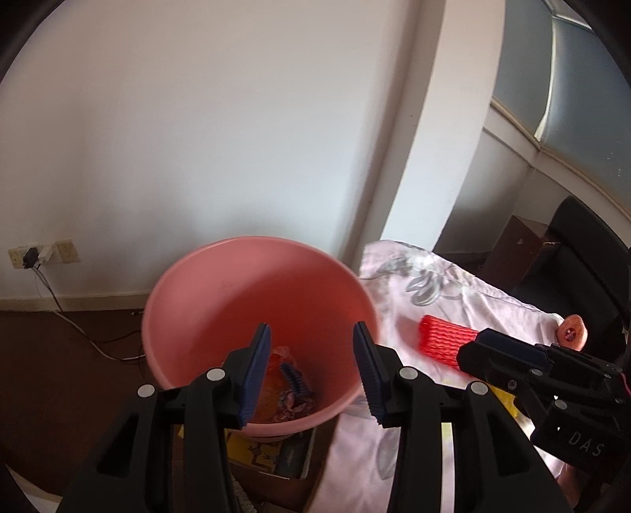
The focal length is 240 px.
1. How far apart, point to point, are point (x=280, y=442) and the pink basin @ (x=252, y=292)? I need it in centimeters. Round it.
~24 cm
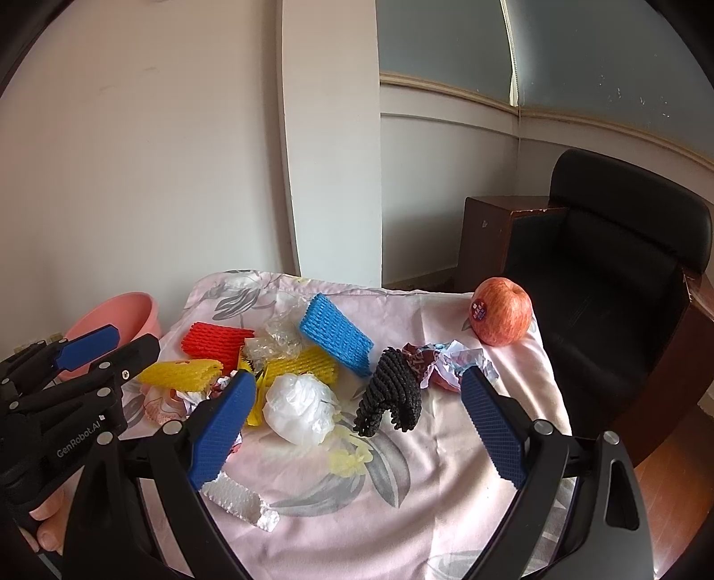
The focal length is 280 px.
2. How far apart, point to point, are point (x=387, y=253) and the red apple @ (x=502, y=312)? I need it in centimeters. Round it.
~97 cm
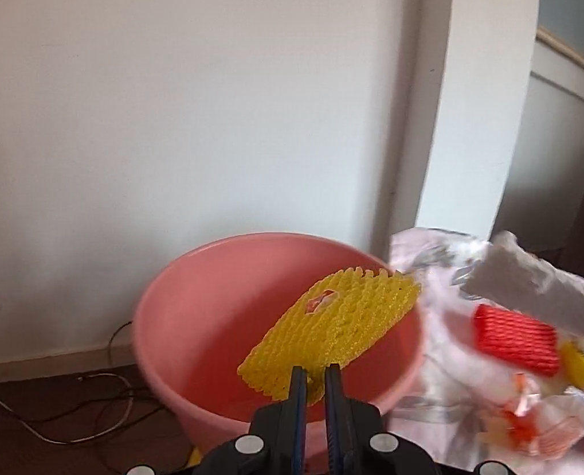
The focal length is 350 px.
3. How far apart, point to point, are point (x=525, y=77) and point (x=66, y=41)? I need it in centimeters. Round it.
~96 cm
